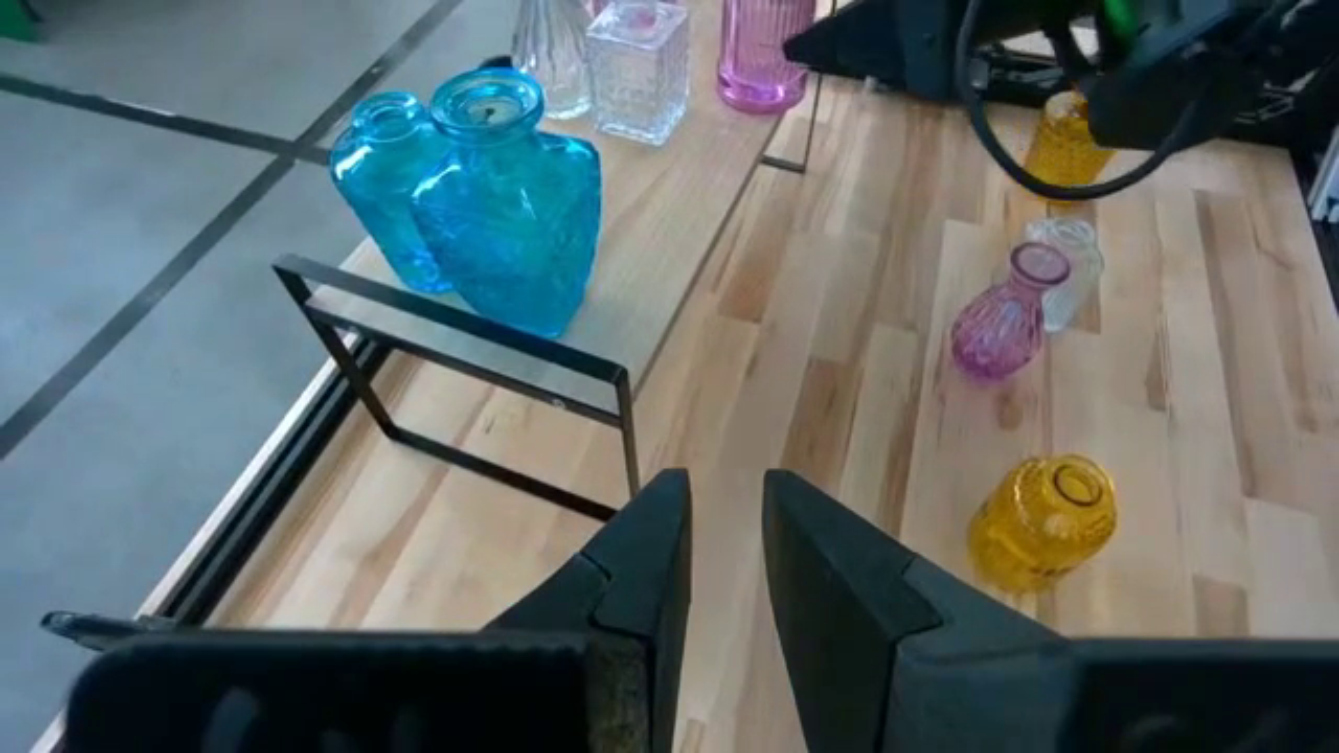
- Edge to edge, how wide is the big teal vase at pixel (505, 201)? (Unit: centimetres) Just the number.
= 7.8
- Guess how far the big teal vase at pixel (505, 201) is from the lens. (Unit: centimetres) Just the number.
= 28.4
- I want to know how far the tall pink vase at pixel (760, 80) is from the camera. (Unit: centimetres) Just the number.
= 45.5
